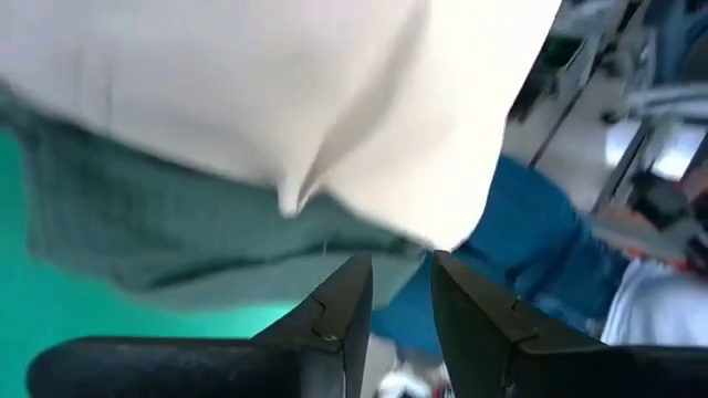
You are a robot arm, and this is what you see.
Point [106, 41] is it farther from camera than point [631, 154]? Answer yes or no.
No
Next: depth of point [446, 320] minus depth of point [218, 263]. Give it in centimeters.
-8.0
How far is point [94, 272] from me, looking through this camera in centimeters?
15.1
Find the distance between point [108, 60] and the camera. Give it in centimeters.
11.9
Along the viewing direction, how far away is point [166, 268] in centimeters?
16.0
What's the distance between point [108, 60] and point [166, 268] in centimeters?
8.7
